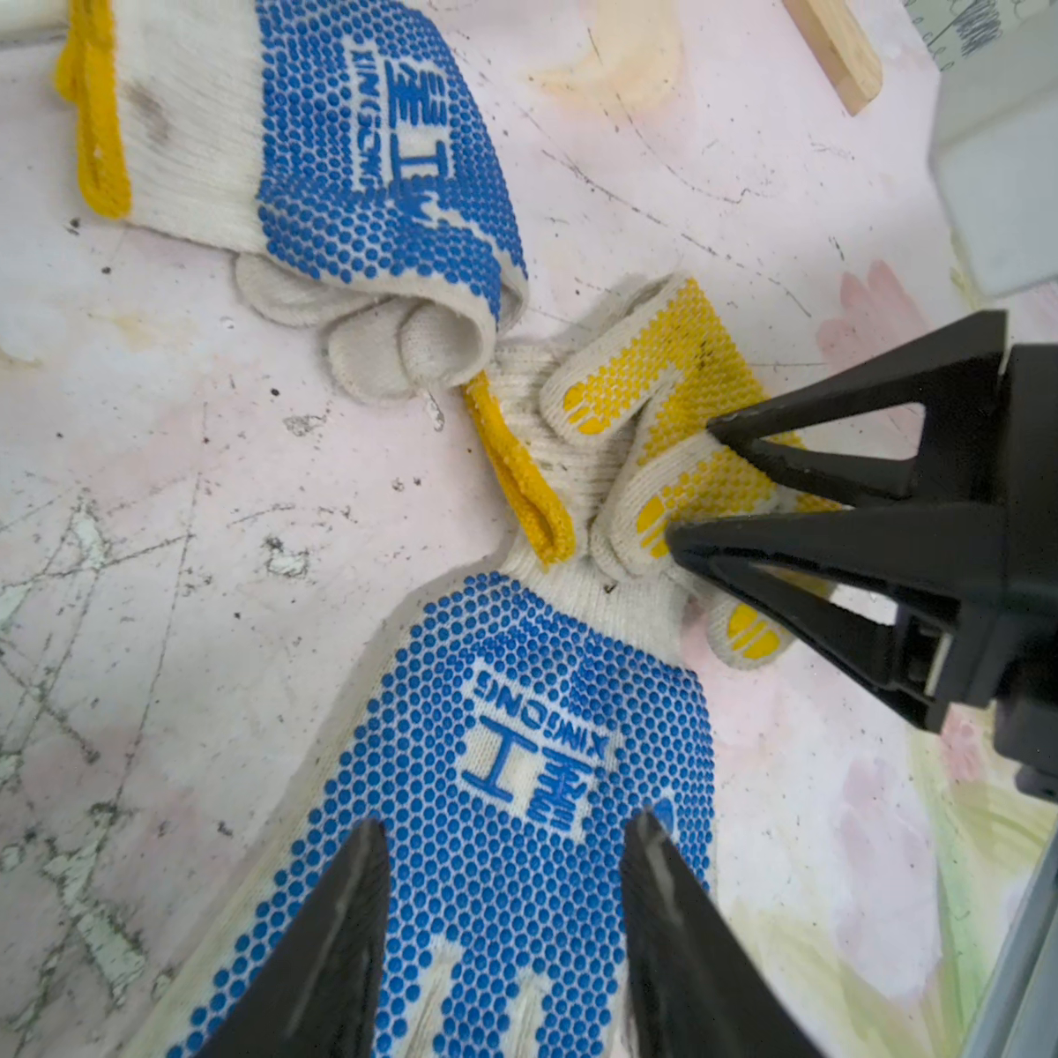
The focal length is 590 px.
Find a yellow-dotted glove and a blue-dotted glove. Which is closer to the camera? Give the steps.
Yellow-dotted glove: pixel (661, 372), depth: about 21.1 cm
Blue-dotted glove: pixel (279, 126), depth: about 17.3 cm
Depths: 17.3 < 21.1
Closer: blue-dotted glove
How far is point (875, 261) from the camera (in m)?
0.333
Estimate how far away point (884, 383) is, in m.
0.162
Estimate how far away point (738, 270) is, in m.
0.277
